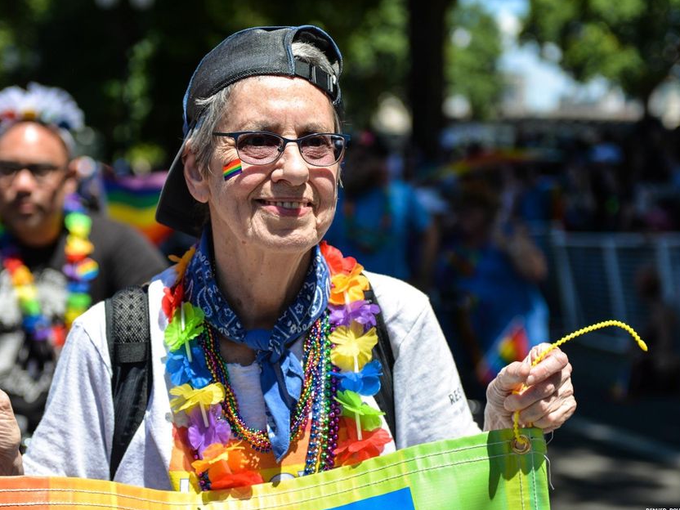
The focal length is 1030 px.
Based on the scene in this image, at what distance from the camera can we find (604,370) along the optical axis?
1101cm

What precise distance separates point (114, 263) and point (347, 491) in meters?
1.90

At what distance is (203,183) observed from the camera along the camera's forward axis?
242 centimetres

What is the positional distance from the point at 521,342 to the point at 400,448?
16.0 ft

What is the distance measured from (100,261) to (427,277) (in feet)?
14.3

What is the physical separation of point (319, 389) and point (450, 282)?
551 cm

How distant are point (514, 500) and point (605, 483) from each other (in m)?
5.09

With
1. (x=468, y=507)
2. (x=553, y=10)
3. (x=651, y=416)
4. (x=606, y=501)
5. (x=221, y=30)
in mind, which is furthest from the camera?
(x=553, y=10)

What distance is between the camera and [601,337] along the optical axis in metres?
12.3

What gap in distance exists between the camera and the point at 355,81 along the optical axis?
45896 millimetres

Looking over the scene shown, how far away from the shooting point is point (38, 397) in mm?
3684

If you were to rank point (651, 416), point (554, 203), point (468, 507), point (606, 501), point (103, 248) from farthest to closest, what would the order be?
point (554, 203)
point (651, 416)
point (606, 501)
point (103, 248)
point (468, 507)

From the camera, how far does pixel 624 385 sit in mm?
9523

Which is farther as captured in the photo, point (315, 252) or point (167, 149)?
point (167, 149)

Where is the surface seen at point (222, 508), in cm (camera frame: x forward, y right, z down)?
(219, -25, 54)

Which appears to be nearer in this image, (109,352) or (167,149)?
(109,352)

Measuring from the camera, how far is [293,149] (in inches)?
89.4

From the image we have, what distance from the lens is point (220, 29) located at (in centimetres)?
2178

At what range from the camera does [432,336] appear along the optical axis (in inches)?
97.2

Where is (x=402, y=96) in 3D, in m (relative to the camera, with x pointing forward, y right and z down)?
(51.16, 3.10, -7.90)

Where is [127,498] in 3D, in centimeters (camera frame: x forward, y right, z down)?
(213, -44, 50)

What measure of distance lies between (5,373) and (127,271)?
1.87 feet

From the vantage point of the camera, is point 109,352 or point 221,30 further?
point 221,30
